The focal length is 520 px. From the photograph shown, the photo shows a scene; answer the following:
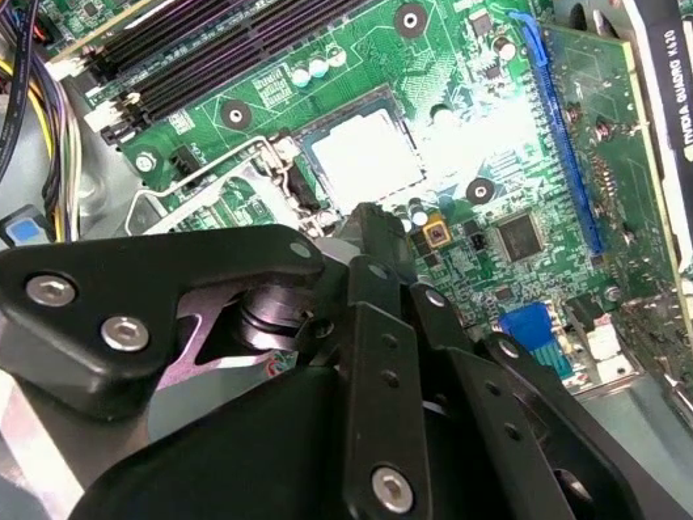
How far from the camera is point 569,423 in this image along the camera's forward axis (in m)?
0.103

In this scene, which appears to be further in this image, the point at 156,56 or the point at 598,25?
the point at 156,56

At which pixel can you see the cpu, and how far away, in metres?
[363, 153], 0.209 metres

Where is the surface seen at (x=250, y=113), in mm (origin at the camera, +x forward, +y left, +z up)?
(205, 38, 58)

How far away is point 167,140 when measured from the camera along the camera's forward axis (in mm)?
210

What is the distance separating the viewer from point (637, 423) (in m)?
0.208

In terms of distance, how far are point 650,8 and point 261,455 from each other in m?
0.134

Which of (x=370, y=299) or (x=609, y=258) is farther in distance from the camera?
(x=609, y=258)

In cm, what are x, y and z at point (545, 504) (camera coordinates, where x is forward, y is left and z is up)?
(7.2, -2.8, -3.4)

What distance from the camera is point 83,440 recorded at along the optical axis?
0.066 metres

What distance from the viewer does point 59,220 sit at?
211mm

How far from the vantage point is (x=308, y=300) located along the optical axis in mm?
113

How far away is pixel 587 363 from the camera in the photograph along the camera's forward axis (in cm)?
24.0

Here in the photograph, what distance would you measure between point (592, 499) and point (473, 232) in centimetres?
15.0

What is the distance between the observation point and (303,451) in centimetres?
7.1

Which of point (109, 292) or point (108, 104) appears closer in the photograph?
point (109, 292)

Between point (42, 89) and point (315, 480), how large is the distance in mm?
191

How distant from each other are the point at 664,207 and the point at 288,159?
134 millimetres
